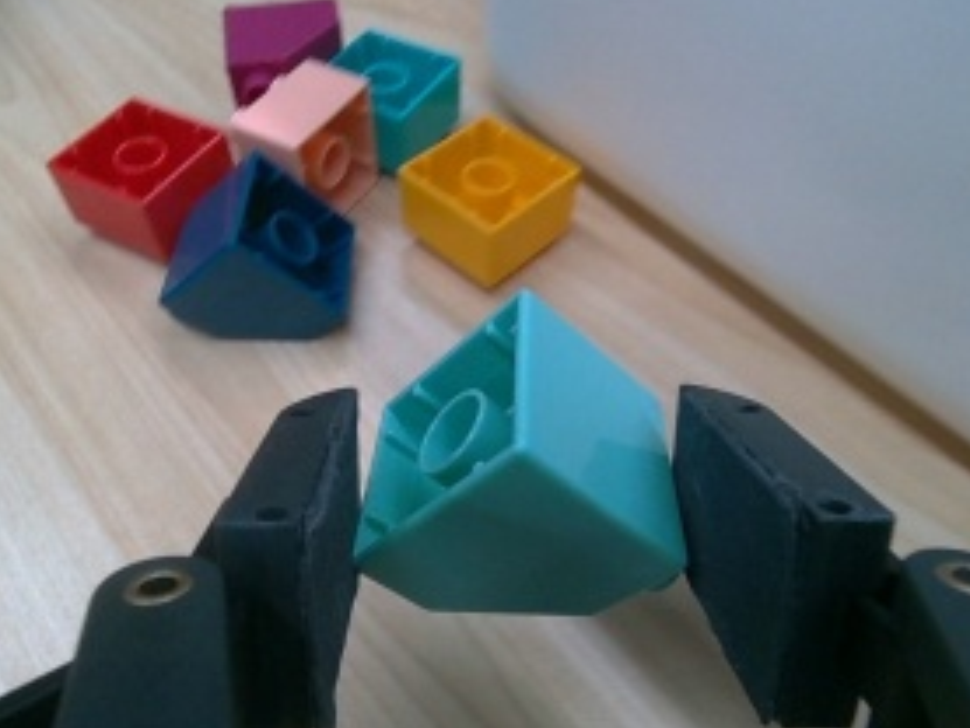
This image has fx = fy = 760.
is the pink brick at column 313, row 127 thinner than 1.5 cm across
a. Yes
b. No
b
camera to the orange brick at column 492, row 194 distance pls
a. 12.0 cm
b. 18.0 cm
b
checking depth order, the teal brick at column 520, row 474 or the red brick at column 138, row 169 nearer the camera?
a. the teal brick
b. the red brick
a
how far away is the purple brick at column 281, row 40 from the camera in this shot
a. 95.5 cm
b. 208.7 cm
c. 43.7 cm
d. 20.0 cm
d
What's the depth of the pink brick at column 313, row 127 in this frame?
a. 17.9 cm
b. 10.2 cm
a
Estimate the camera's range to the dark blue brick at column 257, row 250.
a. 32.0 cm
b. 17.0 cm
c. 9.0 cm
b
